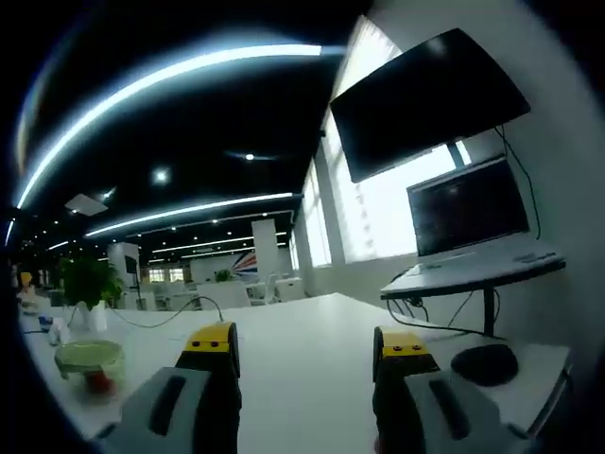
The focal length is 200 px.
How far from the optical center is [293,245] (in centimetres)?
554.7

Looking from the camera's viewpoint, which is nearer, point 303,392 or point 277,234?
point 303,392

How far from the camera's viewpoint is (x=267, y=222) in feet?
17.93

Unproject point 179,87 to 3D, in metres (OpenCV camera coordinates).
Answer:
(-1.577, -1.718, 1.473)

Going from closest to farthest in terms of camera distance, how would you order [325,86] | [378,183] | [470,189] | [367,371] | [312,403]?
1. [312,403]
2. [367,371]
3. [470,189]
4. [378,183]
5. [325,86]

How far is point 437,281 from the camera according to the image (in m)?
0.30

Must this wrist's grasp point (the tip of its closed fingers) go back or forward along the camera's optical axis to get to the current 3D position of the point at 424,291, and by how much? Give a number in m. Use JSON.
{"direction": "forward", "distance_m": 0.164}

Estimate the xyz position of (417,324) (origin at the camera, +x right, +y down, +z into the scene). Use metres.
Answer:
(0.234, 0.206, 0.376)

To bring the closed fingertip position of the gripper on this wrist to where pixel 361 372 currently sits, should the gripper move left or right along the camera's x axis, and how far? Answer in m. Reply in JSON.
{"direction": "right", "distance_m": 0.066}

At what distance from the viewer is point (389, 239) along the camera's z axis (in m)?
1.35

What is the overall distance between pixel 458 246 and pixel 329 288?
104.31 inches

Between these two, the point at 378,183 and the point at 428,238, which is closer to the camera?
the point at 428,238

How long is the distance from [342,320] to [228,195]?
3979mm

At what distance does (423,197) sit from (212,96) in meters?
2.55

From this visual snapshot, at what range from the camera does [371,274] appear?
5.492ft

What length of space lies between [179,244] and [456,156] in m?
6.35

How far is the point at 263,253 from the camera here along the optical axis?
5158 millimetres

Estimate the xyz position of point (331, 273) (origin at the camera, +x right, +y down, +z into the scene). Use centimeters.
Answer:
(25.4, 56.8, 279.6)

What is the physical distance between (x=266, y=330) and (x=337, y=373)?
0.38 meters

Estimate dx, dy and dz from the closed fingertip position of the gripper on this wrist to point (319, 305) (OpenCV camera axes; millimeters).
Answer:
(17, 293, 810)

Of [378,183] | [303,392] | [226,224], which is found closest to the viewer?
[303,392]

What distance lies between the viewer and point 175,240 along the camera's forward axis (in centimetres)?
500.3

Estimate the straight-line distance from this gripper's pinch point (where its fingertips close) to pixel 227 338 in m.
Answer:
0.07

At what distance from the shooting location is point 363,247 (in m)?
1.79

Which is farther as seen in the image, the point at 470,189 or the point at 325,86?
the point at 325,86

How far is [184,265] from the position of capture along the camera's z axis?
486.5 cm

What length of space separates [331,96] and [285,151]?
1.40 meters
